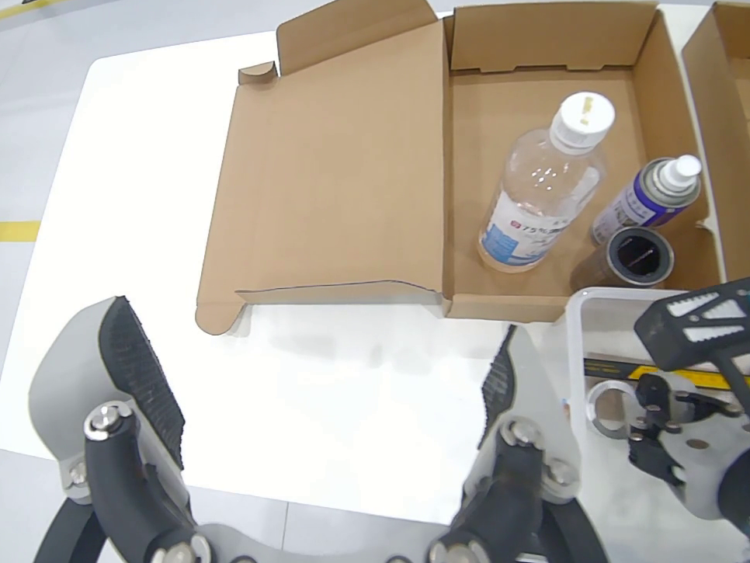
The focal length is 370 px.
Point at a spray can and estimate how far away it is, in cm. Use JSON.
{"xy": [648, 201], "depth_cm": 27.6}
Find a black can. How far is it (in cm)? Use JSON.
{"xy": [640, 258], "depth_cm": 29.5}
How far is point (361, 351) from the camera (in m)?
0.38
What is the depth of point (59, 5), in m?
1.99
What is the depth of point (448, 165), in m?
0.38
